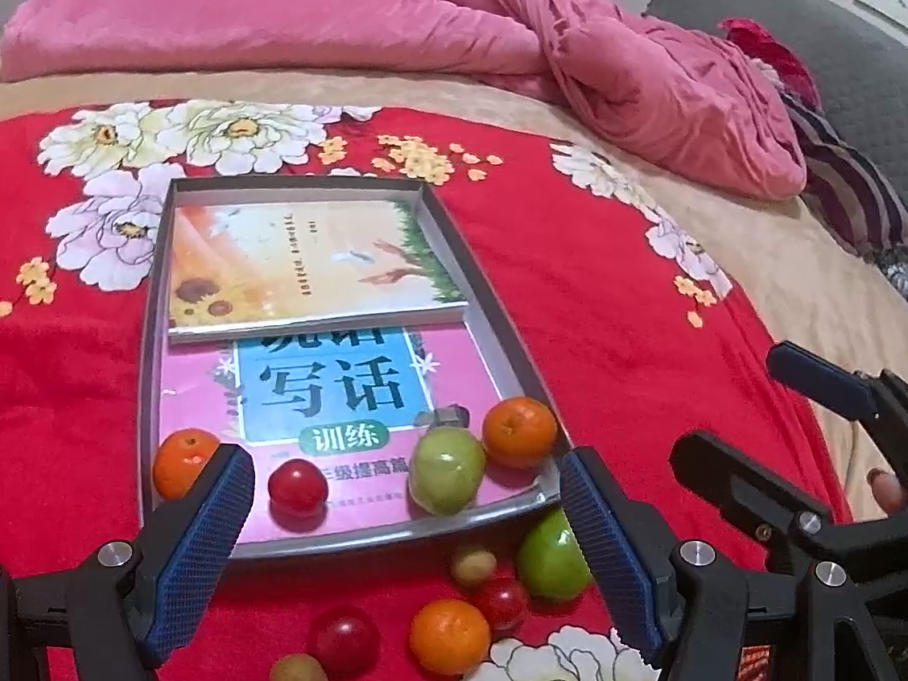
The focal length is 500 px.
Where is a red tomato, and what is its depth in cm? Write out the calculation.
Location: (299, 487)
Endpoints: (269, 478), (327, 497)
Apparent size = sqrt((327 - 269)^2 + (497 - 478)^2) = 61 px
Real size: about 2.9 cm
Distance from the camera = focal length * real size / apparent size = 500 * 2.9 / 61 = 23.8 cm
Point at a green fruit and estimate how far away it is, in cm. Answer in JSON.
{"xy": [553, 571], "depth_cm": 22.0}
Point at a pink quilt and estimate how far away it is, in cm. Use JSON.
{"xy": [670, 94], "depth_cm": 60.1}
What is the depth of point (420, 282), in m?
0.360
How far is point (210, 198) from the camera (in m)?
0.375
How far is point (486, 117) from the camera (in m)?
0.645
